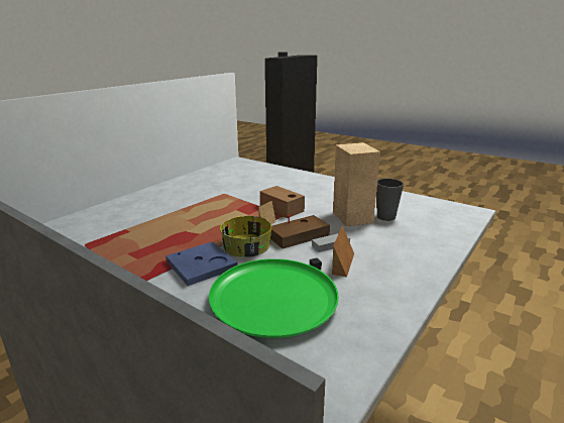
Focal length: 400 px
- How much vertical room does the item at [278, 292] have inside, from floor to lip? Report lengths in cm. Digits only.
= 1.5
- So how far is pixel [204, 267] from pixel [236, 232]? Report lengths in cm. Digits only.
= 19.5
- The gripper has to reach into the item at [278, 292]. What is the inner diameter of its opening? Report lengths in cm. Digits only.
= 26.1
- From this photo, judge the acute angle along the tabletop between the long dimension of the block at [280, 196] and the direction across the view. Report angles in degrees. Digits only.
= 47
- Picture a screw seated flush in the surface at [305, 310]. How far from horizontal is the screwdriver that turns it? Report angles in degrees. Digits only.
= 90
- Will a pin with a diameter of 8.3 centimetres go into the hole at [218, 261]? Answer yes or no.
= No.
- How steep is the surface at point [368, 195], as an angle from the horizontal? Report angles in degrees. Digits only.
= 90
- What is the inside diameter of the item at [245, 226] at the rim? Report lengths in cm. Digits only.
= 13.0
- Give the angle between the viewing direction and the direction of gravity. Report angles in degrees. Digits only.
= 66
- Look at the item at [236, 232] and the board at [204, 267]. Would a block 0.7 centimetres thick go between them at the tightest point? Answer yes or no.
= Yes.
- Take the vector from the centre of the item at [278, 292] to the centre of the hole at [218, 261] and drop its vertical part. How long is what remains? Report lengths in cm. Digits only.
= 18.2
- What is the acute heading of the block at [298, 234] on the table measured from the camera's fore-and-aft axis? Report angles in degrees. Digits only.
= 59
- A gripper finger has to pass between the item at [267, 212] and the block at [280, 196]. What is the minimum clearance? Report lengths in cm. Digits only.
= 4.3
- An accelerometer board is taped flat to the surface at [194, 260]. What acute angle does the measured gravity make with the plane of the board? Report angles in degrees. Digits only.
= 86
